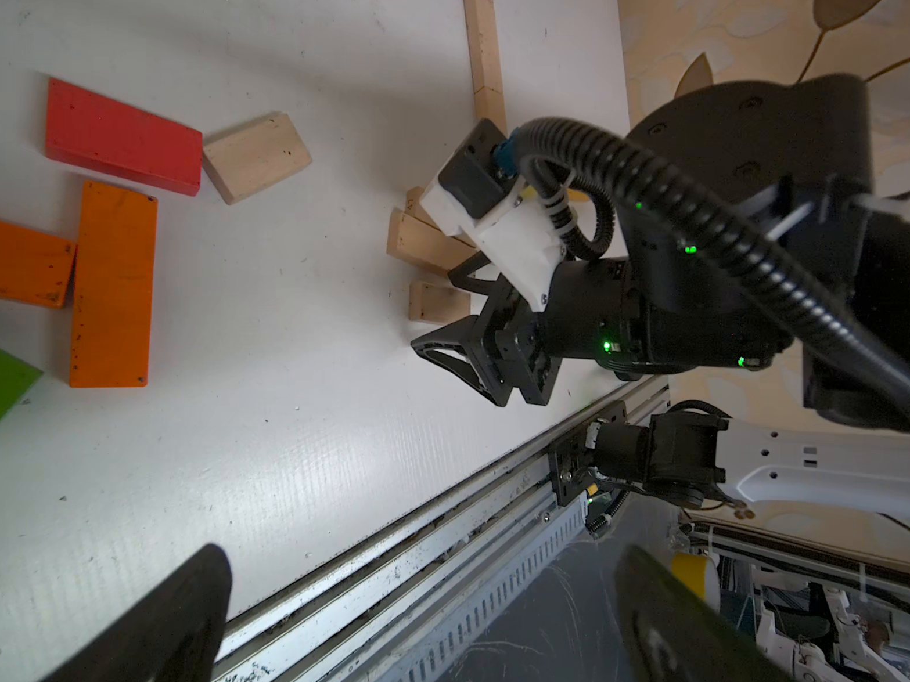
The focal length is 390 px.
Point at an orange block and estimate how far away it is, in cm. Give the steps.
Location: (113, 292)
Opposite edges: (107, 386), (119, 188)
Size in the image = sqrt((119 - 107)^2 + (386 - 188)^2) = 198 px
Actual size: about 8.7 cm
Depth = focal length * actual size / size in the image = 390 * 8.7 / 198 = 17.1 cm
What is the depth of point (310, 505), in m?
0.252
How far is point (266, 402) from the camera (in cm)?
23.6
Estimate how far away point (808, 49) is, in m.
0.525
